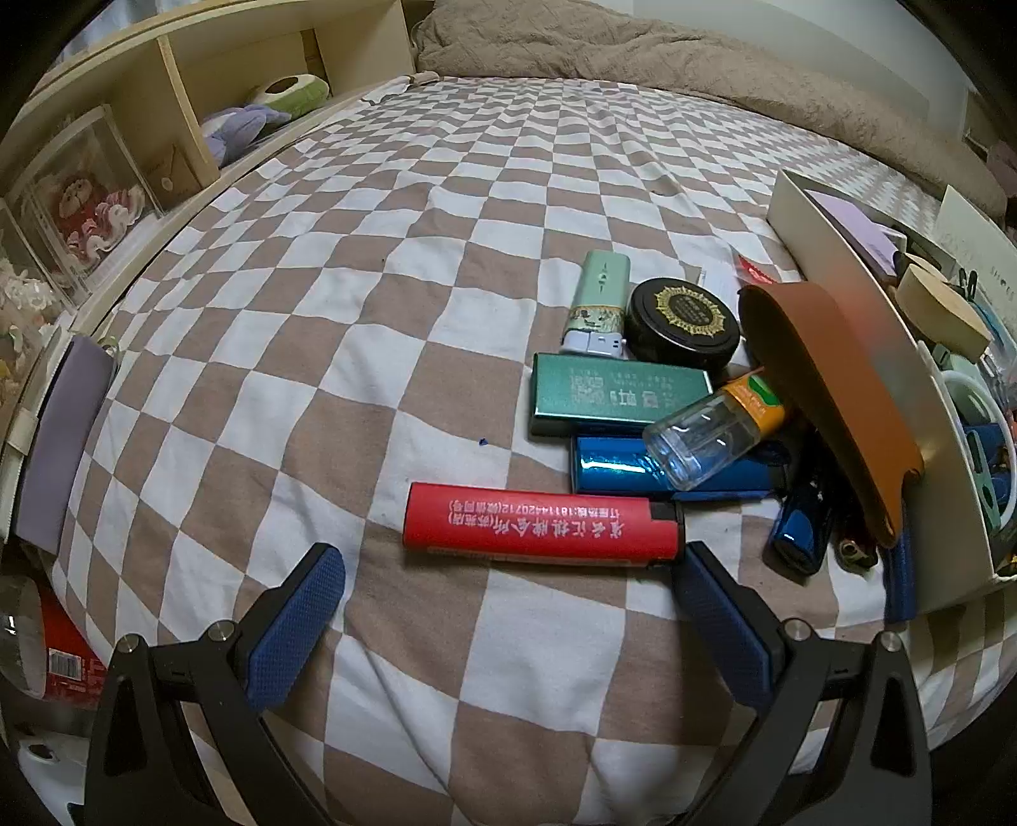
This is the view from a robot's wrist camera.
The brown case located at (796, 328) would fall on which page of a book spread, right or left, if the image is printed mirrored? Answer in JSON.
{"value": "left"}
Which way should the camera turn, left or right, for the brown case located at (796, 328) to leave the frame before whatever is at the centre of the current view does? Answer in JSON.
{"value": "left"}
